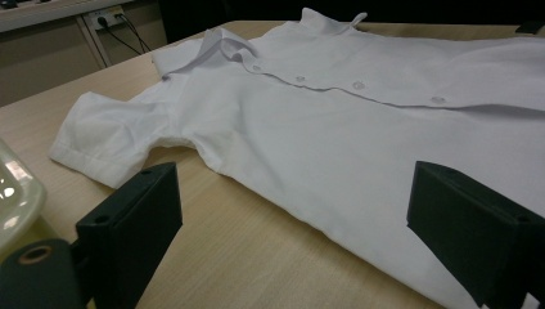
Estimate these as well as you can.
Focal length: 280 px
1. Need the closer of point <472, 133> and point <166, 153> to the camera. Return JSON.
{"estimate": "point <472, 133>"}
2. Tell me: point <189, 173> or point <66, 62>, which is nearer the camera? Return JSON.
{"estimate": "point <189, 173>"}
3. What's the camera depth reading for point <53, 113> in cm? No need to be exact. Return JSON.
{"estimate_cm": 35}
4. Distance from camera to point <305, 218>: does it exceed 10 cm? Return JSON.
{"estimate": true}
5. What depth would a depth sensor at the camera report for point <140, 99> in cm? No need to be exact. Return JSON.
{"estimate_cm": 33}
